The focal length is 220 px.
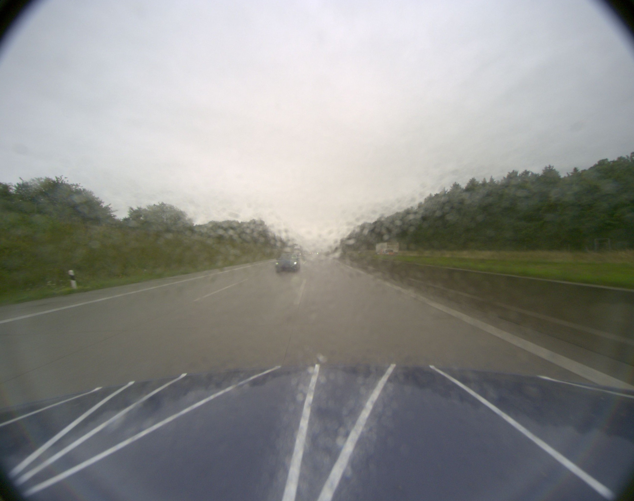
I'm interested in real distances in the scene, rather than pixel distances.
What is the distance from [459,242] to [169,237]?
2409 inches

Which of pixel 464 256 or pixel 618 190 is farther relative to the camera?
pixel 464 256

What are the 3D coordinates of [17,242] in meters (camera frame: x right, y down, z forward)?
(-19.42, -0.70, 14.40)

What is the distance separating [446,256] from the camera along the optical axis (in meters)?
45.4

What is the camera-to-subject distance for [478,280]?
18.1 ft

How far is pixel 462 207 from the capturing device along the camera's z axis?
66014 mm

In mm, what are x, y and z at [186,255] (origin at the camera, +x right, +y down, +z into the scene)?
(-17123, 339, 28834)

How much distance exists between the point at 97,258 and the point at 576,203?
4954 cm

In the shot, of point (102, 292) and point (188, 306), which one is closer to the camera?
point (188, 306)

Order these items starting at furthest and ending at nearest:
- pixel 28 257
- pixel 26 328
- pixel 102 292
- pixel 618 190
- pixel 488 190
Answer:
pixel 488 190 → pixel 618 190 → pixel 28 257 → pixel 102 292 → pixel 26 328

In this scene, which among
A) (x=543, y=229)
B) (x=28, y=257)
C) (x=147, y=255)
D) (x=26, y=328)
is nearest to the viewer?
(x=26, y=328)

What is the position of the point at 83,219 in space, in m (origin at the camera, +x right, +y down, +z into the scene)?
(-26.82, -3.78, 25.46)

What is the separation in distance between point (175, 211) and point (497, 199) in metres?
74.7

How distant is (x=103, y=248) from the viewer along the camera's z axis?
19125mm

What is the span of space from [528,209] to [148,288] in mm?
62143

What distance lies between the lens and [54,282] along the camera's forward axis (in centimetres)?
1230

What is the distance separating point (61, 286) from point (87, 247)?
7357 mm

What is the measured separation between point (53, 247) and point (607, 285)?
87.6 feet

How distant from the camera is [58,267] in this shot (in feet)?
45.7

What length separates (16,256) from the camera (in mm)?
13071

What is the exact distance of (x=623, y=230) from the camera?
2638 cm

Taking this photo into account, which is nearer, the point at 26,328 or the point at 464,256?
the point at 26,328

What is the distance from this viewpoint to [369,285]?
10.4 m
